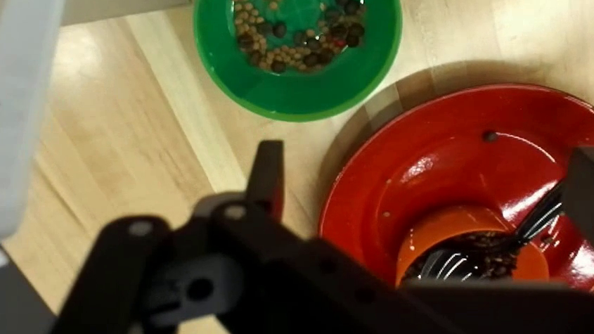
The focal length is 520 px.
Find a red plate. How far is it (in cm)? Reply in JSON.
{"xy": [443, 129], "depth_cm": 38.0}
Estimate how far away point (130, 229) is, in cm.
10.3
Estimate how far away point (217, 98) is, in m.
0.371
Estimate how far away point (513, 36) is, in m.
0.366
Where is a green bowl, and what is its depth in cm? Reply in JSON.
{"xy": [297, 95], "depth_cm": 34.0}
